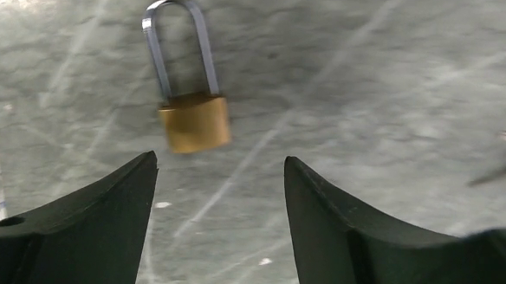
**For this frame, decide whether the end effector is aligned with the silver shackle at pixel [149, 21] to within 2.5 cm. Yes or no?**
no

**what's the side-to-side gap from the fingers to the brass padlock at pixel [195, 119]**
left: 1.2 cm

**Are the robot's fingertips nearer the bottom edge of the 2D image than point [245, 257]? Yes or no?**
no

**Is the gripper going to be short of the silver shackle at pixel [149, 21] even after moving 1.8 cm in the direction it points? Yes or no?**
yes

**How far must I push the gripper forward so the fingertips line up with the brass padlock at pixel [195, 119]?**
1.8 cm

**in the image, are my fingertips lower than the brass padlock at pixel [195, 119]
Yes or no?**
yes

